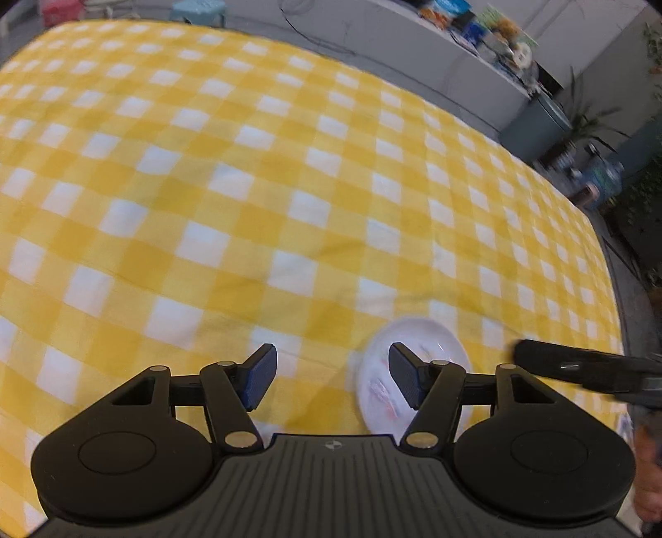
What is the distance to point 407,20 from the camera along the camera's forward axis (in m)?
1.019

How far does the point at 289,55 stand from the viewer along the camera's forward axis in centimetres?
31.8

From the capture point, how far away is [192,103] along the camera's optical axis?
0.762 ft

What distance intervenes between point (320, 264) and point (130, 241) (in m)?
0.133

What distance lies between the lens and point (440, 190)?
30.1 centimetres

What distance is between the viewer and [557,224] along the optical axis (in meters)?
0.406

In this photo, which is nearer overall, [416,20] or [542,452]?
[542,452]

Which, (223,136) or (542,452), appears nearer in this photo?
(542,452)

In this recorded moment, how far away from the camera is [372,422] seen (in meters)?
0.179

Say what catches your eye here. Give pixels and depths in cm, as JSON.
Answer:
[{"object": "long pale counter", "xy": [434, 54], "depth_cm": 114.9}, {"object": "small white bowl", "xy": [438, 339], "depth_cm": 21.9}]

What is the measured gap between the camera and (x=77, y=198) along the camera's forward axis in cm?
16.3

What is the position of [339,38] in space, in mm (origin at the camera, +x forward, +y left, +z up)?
(1152, -34, 1136)

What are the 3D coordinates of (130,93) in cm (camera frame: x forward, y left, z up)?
(21.3, 19.7, 17.8)

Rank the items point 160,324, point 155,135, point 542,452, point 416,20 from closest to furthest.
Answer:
point 542,452
point 160,324
point 155,135
point 416,20

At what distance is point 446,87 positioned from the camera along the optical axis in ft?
4.248

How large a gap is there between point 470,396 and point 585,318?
42.2 cm

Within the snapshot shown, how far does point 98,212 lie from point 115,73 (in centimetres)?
19.4

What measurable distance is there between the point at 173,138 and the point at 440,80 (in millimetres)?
1534
